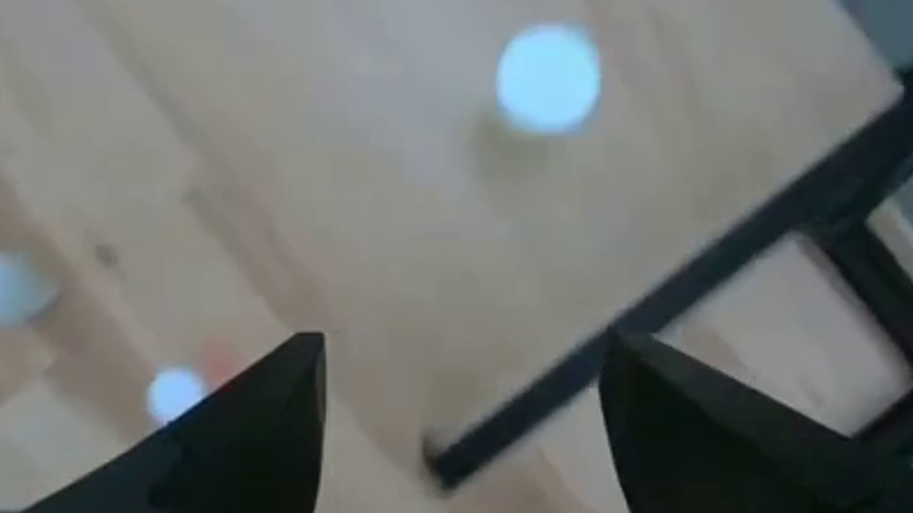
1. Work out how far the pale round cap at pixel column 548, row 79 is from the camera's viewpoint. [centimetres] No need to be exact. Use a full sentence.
The pale round cap at pixel column 548, row 79 is at a depth of 19 cm.
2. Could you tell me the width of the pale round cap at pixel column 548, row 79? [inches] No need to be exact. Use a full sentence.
Side to side, the width of the pale round cap at pixel column 548, row 79 is about 1 in.
